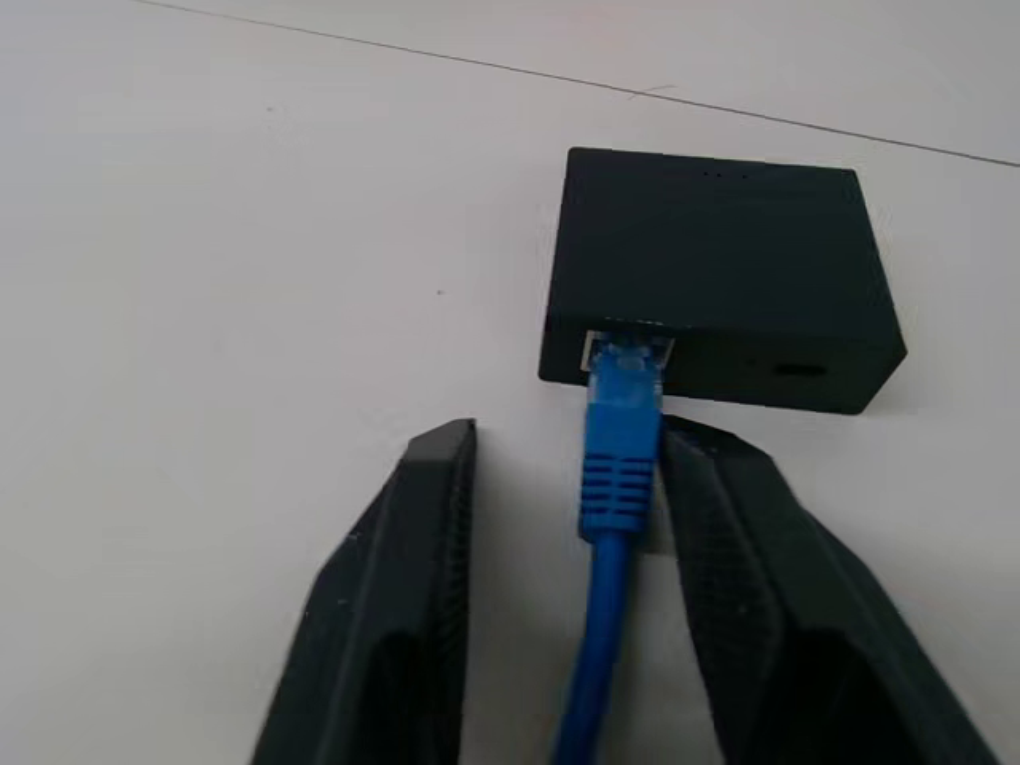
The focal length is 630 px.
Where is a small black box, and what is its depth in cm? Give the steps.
Location: (738, 262)
Endpoints: (555, 261), (890, 296)
Size in pixels = sqrt((890 - 555)^2 + (296 - 261)^2) = 337 px
True size: about 5.4 cm
Distance from the camera = focal length * true size / size in pixels = 630 * 5.4 / 337 = 10.1 cm
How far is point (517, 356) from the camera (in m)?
0.120
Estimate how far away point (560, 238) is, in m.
0.109
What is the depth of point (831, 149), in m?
0.159
